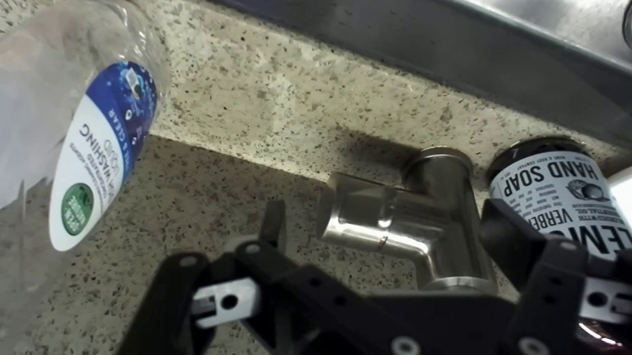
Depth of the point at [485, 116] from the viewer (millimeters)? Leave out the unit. 255
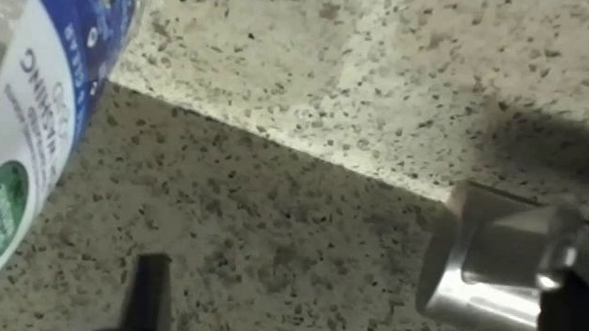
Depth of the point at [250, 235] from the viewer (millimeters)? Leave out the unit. 266
